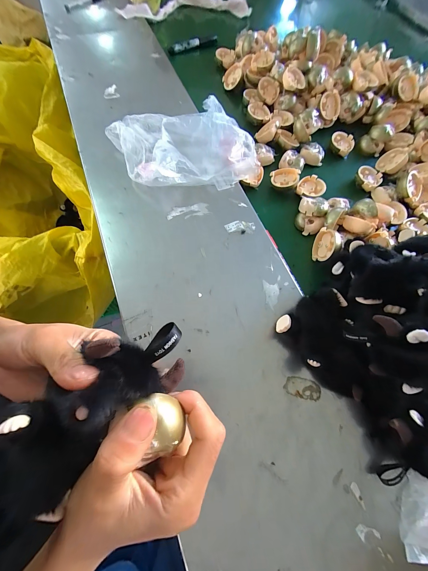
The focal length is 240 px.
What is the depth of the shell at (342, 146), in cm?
48.3
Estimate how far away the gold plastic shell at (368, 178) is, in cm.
44.8
